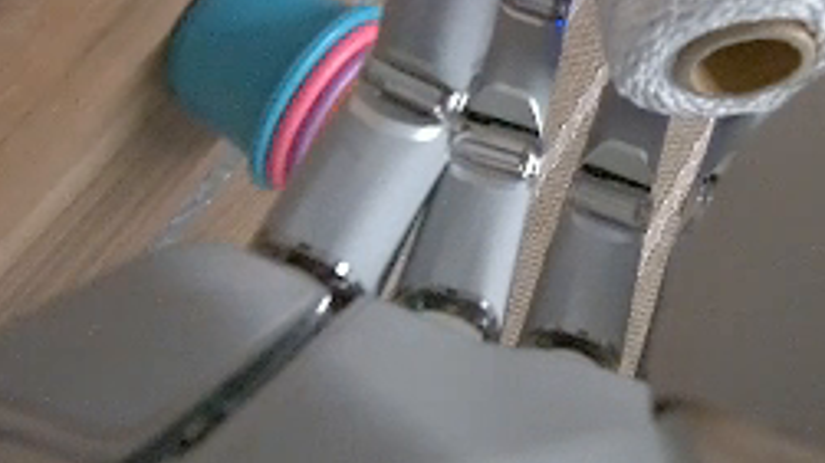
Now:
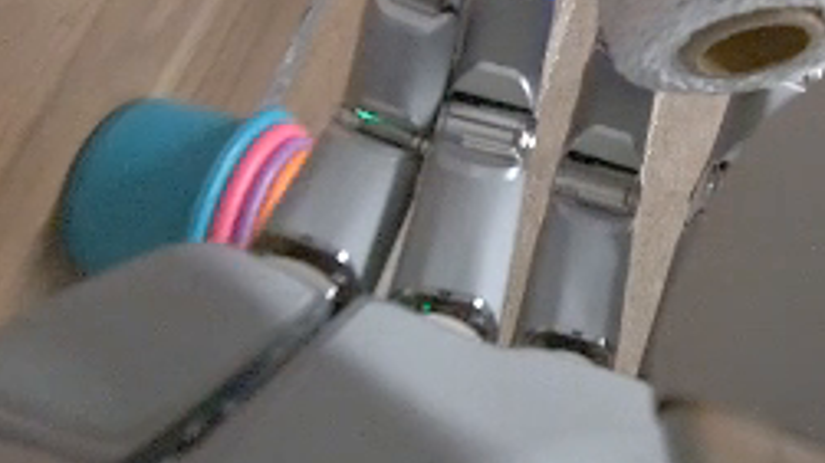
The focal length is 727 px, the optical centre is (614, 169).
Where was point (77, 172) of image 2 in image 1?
[190, 14]
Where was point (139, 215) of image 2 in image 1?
[233, 71]
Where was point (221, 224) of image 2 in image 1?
[301, 104]
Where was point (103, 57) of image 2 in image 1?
out of view
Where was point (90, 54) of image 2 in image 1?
out of view
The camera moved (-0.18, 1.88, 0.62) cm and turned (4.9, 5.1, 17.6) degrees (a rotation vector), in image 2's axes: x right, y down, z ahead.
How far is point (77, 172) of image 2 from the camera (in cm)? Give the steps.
Match in image 1: (190, 14)
Lens distortion: small, but non-square pixels can throw off triangulation
Depth by eye ≈ 21.4 cm
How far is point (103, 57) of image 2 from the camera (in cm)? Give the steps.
Match in image 1: out of view, so can't triangulate
Depth by eye ≈ 21.6 cm
